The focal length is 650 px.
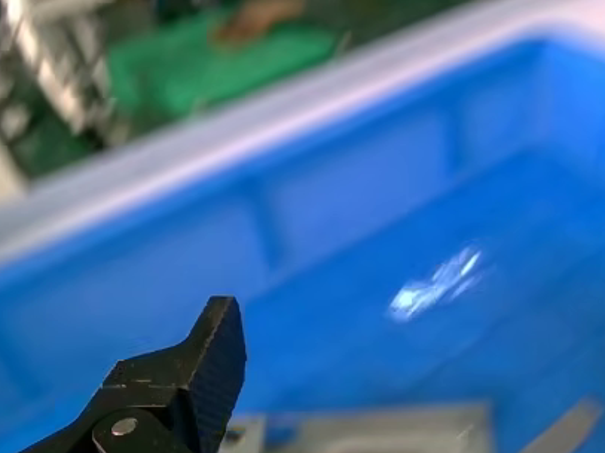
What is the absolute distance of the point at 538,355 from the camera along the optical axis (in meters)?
0.293

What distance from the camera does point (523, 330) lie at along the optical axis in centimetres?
30.6

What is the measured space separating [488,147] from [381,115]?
0.296 feet

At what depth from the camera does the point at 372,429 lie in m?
0.274

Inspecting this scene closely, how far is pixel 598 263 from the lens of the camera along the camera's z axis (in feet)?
1.075

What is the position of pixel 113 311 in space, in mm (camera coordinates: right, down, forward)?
(-87, 40, 317)

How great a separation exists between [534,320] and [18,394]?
246 mm

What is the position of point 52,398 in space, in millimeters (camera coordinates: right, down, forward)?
(-116, 82, 321)

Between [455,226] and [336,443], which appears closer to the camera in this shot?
[336,443]

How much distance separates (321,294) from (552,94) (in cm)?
19.2

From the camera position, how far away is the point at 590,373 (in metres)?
0.280

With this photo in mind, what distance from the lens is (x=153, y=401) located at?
0.388ft

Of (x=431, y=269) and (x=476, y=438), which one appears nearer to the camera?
(x=476, y=438)

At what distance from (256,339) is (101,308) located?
0.074 meters

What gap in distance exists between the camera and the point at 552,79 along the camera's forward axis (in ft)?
1.261

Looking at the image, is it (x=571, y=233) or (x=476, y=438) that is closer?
(x=476, y=438)

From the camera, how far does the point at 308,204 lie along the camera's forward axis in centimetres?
34.5

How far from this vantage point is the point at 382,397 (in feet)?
0.960

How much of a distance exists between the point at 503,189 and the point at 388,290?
0.104 m

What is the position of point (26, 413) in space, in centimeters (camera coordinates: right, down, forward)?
(-12.7, 8.8, 31.7)

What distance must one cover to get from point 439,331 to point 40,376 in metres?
0.188
